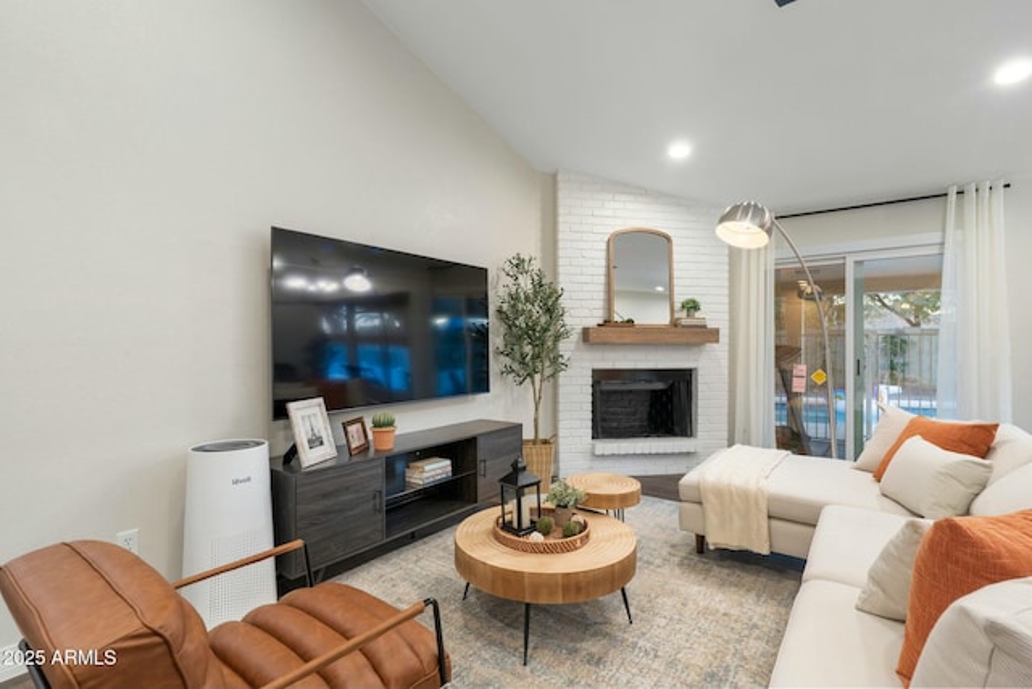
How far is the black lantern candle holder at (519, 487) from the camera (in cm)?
210.5
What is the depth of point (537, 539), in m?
1.987
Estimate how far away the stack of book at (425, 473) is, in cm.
306.2
